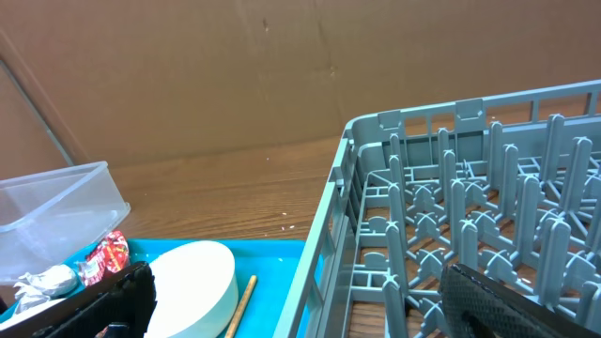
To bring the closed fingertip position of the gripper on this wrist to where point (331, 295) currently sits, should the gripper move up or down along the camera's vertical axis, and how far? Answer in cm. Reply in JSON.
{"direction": "down", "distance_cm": 6.2}

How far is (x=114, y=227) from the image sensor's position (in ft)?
1.795

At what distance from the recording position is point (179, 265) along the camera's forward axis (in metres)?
0.331

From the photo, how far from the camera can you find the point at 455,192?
252mm

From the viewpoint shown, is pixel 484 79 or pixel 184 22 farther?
pixel 184 22

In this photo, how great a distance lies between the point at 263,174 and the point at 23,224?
0.354 m

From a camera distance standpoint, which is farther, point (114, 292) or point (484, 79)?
point (484, 79)

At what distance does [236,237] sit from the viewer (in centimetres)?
42.5

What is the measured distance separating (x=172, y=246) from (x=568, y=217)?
0.460 metres

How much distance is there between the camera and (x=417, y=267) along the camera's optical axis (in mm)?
293

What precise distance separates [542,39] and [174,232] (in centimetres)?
65.2

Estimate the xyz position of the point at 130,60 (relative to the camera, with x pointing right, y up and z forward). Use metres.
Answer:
(-0.380, 0.244, 0.688)

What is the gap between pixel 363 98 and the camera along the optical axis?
0.587 m

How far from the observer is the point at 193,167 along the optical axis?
70.1 centimetres

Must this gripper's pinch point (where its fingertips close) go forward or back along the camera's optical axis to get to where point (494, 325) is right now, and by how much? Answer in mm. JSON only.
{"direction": "back", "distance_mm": 24}

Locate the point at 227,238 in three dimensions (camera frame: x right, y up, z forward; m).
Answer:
(-0.098, -0.101, 0.428)

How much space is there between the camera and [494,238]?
0.291 m

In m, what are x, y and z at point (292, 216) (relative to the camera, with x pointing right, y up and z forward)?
(-0.007, -0.070, 0.434)

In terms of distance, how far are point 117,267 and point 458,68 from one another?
0.610 m

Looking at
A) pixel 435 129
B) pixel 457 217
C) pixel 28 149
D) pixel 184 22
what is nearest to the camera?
pixel 457 217

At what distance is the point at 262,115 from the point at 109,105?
1.396 ft

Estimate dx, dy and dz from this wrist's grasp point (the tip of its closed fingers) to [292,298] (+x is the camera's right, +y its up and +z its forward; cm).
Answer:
(-0.3, -4.3, 8.7)

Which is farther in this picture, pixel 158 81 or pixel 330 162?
pixel 158 81

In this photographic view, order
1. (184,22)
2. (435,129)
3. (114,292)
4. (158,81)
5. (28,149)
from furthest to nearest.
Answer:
(28,149), (158,81), (184,22), (435,129), (114,292)

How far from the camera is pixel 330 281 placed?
0.237 meters

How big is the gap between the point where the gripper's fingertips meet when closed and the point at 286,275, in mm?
253

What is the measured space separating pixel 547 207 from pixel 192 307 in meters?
0.364
